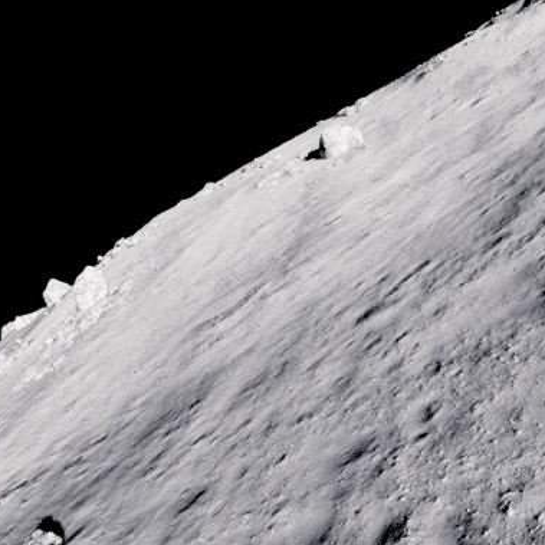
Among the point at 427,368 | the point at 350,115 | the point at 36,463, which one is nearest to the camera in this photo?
the point at 427,368

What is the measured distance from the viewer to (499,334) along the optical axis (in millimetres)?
9389

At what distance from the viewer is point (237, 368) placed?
51.4 ft

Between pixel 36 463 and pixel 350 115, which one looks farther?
pixel 350 115

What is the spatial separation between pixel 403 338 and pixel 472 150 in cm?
1470

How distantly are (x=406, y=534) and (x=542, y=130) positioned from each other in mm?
17895

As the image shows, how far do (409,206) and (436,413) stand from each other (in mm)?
13579

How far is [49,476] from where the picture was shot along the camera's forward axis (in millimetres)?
16730

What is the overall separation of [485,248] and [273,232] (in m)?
17.2

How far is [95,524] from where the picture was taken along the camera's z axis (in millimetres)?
11775

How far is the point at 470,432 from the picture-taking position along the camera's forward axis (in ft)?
24.9

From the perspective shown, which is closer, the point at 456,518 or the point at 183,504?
the point at 456,518

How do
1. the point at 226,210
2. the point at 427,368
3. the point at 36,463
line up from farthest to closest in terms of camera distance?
the point at 226,210 → the point at 36,463 → the point at 427,368

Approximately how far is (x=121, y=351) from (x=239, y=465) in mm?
17067

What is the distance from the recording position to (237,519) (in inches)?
347

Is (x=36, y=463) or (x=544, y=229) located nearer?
(x=544, y=229)

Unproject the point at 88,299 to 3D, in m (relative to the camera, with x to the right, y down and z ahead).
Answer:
(-15.80, 2.28, 37.57)

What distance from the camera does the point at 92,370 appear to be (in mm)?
25573

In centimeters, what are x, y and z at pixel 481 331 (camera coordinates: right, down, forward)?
(403, 113, 982)

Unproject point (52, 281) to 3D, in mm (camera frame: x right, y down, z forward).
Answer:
(-28929, 1082, 56973)

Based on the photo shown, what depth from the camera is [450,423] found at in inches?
315

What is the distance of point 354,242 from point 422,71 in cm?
3638

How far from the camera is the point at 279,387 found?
12.7 m
